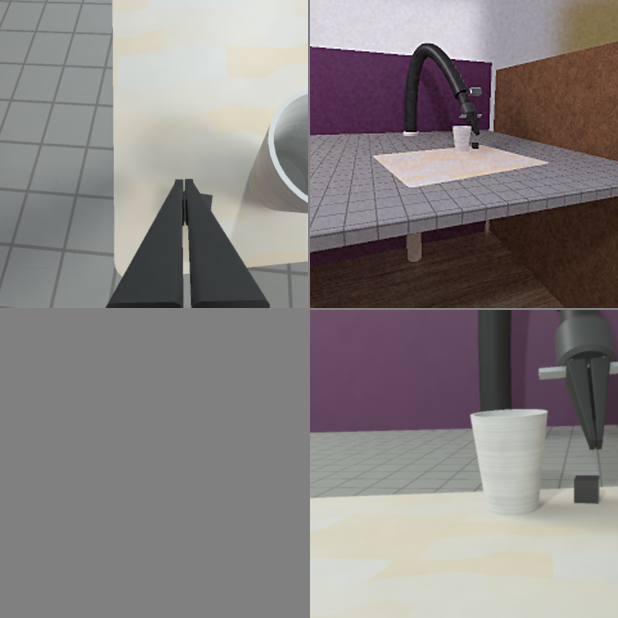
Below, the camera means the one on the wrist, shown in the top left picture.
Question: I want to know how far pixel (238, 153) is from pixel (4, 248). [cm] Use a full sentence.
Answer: Taking depth into account, pixel (238, 153) and pixel (4, 248) are 22.9 cm apart.

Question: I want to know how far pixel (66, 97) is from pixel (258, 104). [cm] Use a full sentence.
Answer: Taking depth into account, pixel (66, 97) and pixel (258, 104) are 20.7 cm apart.

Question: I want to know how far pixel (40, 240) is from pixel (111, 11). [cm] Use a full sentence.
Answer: Taking depth into account, pixel (40, 240) and pixel (111, 11) are 27.2 cm apart.

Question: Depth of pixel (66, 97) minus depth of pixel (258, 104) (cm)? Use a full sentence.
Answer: Measured from the camera, pixel (66, 97) sits behind pixel (258, 104) by 3.8 cm.

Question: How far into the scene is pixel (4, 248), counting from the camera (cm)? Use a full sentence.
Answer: The camera sees pixel (4, 248) at a depth of 22.9 cm.

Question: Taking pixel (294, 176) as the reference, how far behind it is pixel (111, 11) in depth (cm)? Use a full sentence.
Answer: Relative to pixel (294, 176), pixel (111, 11) is further back by 10.3 cm.

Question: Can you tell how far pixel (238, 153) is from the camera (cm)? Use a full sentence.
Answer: The camera sees pixel (238, 153) at a depth of 22.2 cm.

